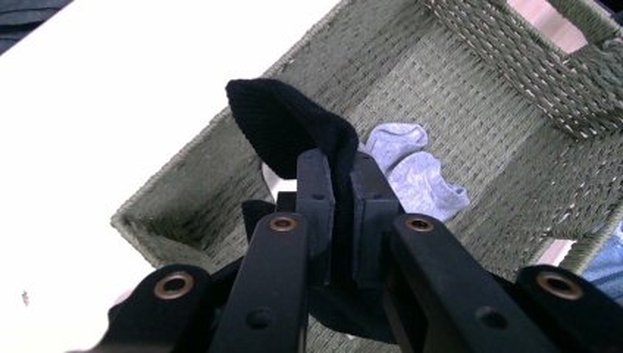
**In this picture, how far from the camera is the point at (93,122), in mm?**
341 millimetres.

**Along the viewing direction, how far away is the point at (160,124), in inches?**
13.6 inches.

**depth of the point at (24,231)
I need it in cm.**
31.7 centimetres.

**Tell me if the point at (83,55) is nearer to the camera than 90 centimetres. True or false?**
True.

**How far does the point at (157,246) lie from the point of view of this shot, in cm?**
22.5 centimetres.

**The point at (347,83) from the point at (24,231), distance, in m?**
0.369 metres.

